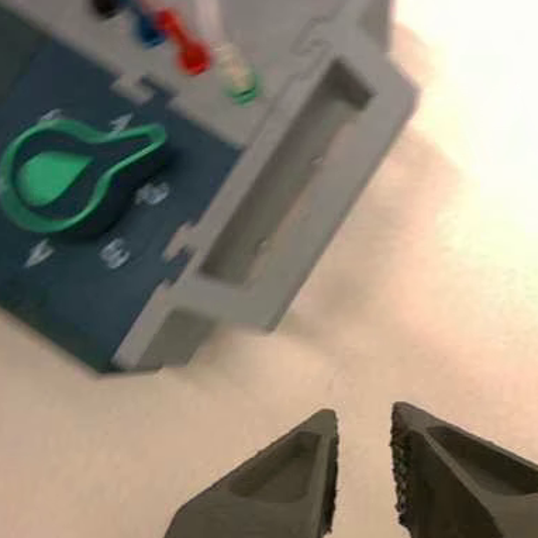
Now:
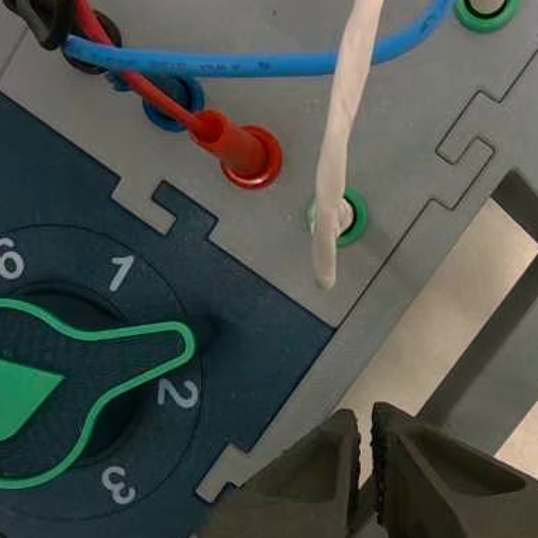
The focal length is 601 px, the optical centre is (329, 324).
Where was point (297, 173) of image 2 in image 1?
[218, 66]
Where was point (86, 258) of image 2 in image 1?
[98, 119]
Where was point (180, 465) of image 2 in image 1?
[154, 238]
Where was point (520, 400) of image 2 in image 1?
[351, 183]
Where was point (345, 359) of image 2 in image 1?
[249, 167]
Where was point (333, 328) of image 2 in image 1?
[241, 149]
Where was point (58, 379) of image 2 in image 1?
[85, 164]
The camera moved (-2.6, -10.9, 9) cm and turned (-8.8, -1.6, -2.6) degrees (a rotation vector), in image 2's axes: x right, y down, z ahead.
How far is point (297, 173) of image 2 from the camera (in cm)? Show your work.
Same point in image 1: (218, 66)
Lens distortion: small
Corrected for the turn = (218, 66) rotated by (8.8, 1.6, 2.6) degrees = (242, -55)
Shift in y = -55 − 173 = -228 px
Pixels from centre = -55 − 324 = -379 px
Depth = (focal length × move down − pixels from centre × move ahead) ÷ shift = (601 × (-10.9) − (-379) × 9) ÷ (-228) = (-6550.9 − (-3411)) ÷ (-228) = -3139.9 ÷ (-228) = 13.8 cm
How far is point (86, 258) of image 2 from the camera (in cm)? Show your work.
Same point in image 1: (98, 119)
Lens distortion: small
Corrected for the turn = (98, 119) rotated by (8.8, 1.6, 2.6) degrees = (114, 1)
Shift in y = 1 − 258 = -257 px
Pixels from centre = 1 − 324 = -323 px
Depth = (focal length × move down − pixels from centre × move ahead) ÷ shift = (601 × (-10.9) − (-323) × 9) ÷ (-257) = (-6550.9 − (-2907)) ÷ (-257) = -3643.9 ÷ (-257) = 14.2 cm
